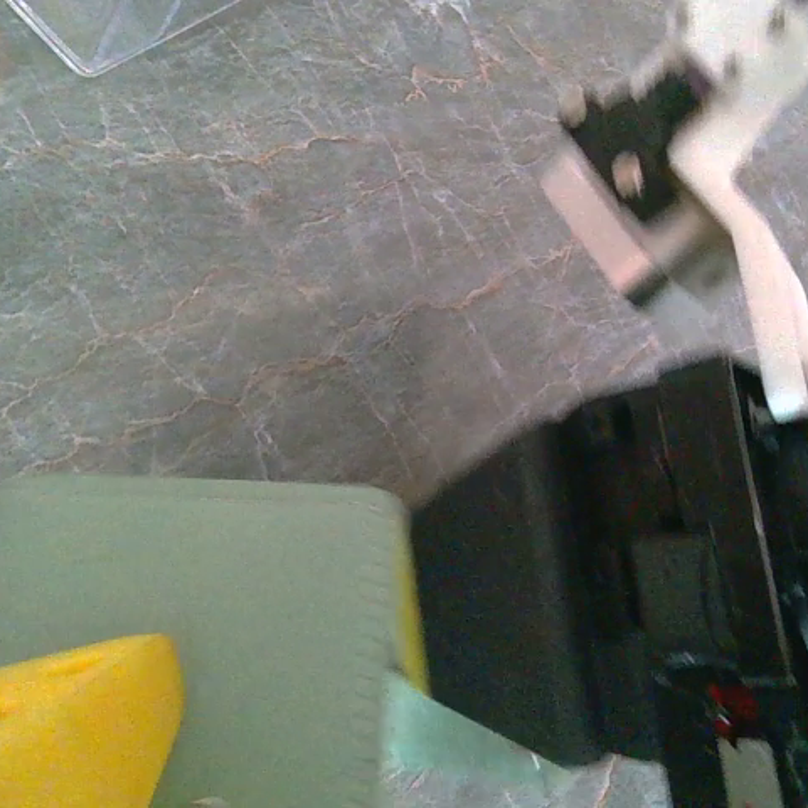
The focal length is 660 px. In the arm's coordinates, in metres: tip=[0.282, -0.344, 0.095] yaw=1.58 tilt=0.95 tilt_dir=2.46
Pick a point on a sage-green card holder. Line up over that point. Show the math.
Sage-green card holder: at (184, 590)
Going straight down, the gripper lands at: (276, 615)
Error right in the picture ≈ -0.032 m
Error up in the picture ≈ 0.008 m
Picture right, in the arm's axes = (cos(yaw), sin(yaw)) = (cos(1.58), sin(1.58)) = (-0.009, 1.000)
Picture up, in the arm's axes = (-sin(yaw), cos(yaw)) = (-1.000, -0.009)
Move = error right × picture right + error up × picture up = -0.032 × (-0.009, 1.000) + 0.008 × (-1.000, -0.009) = (-0.008, -0.032) m
New position = tip + move = (0.282, -0.344) + (-0.008, -0.032) = (0.274, -0.376) m
Length of the move = √((-0.008)² + (-0.032)²) = 0.033 m
Lined up to begin with (within 0.02 m)? 0.033 ≥ 0.02, so no
